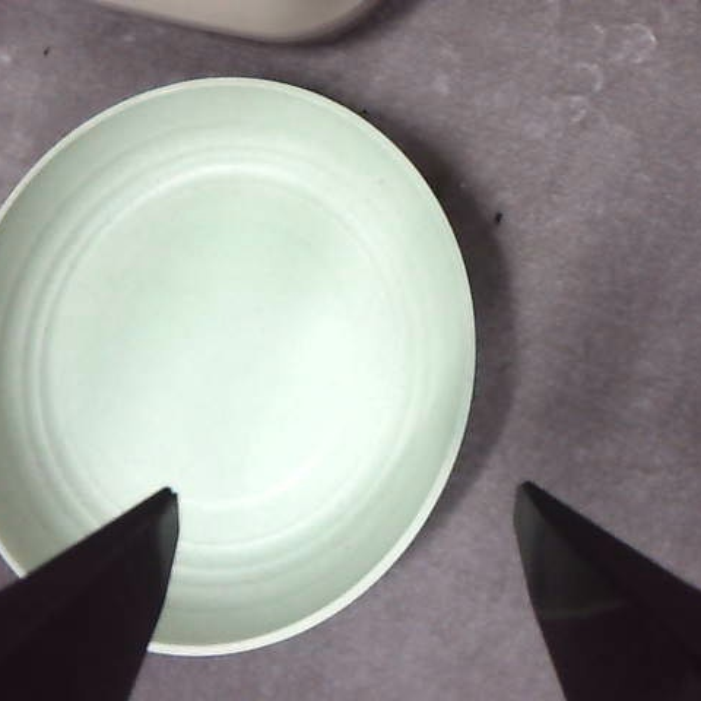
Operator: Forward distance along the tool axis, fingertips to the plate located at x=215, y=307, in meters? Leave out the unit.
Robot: 0.14
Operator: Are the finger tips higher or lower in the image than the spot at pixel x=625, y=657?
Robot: higher
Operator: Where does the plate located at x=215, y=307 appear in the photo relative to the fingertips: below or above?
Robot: above
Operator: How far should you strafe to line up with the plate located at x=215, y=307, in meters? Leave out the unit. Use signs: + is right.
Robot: -0.05
